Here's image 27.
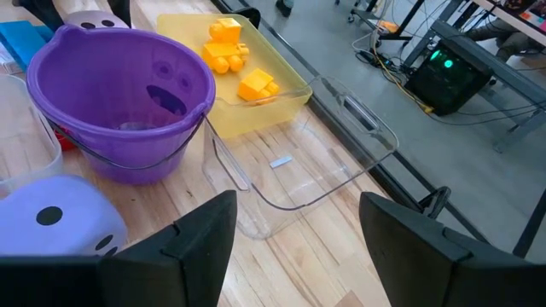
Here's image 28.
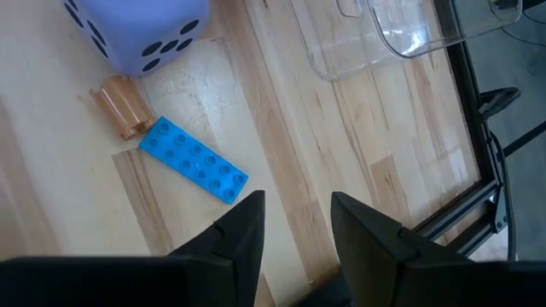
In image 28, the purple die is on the left.
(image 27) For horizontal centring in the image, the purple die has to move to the right.
